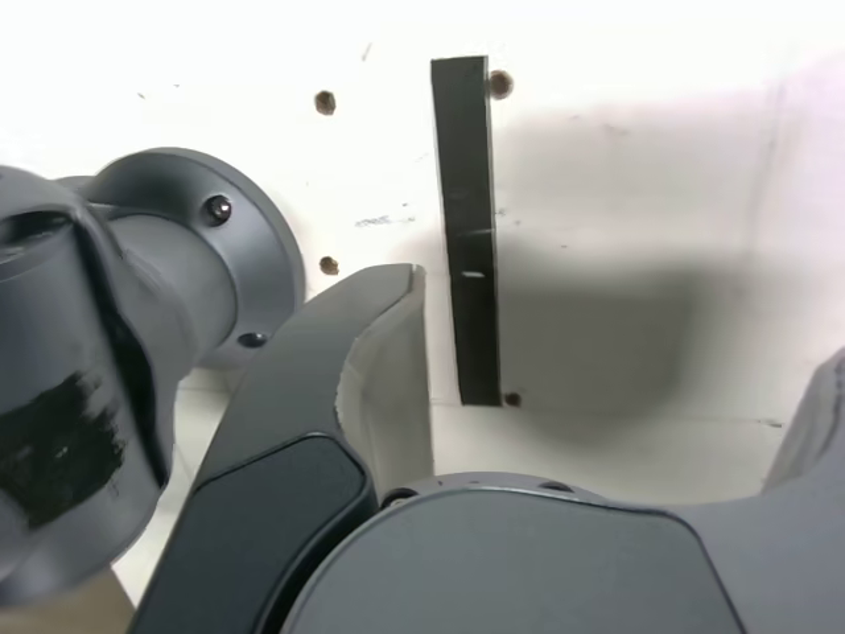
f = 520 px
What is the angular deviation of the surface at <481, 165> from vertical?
90°

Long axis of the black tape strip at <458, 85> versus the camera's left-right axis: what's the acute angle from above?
84°

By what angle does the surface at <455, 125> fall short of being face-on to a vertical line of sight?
0°

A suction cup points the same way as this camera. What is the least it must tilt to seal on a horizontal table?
31°

